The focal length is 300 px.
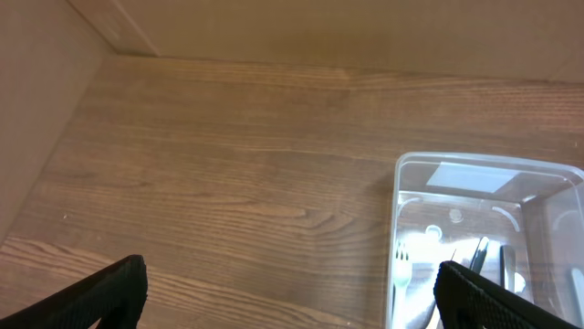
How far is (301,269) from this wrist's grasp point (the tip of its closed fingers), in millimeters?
308

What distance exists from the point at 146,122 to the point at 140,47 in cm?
16.6

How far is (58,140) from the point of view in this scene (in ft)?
1.746

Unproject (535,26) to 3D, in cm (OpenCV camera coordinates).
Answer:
(29.8, -17.1, 36.1)

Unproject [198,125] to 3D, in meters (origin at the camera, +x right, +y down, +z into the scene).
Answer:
(-0.159, -0.067, 0.500)

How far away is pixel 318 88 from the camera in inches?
19.45

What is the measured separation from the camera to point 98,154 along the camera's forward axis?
507 millimetres

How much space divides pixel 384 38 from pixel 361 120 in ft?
0.395

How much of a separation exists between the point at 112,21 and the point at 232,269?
18.81 inches

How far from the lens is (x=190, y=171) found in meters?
0.467

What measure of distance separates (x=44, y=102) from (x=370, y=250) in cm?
57.7

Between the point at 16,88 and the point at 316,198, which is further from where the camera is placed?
the point at 16,88

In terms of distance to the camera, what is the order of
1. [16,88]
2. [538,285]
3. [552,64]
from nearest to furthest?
1. [538,285]
2. [552,64]
3. [16,88]

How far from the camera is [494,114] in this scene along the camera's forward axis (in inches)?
16.96

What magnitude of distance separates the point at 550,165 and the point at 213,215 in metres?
0.407

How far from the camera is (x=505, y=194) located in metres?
0.365

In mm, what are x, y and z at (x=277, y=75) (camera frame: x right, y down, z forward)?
(-26, -157, 518)

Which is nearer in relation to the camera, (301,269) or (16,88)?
(301,269)

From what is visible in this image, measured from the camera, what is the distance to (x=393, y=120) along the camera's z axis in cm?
45.1

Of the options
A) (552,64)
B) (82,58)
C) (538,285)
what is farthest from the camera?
(82,58)

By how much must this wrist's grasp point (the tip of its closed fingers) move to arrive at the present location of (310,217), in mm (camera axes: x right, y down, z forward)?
(26, 39, 315)

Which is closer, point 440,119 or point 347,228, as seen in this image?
point 347,228

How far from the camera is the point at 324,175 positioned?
43.2 cm

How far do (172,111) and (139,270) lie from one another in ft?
1.565

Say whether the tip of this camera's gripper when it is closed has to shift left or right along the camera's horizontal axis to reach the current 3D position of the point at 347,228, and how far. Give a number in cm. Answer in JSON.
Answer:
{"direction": "right", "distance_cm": 7.4}

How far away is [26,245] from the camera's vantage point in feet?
1.498

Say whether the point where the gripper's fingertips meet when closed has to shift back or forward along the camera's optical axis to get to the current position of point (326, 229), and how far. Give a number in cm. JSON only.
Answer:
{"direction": "forward", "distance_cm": 30.6}
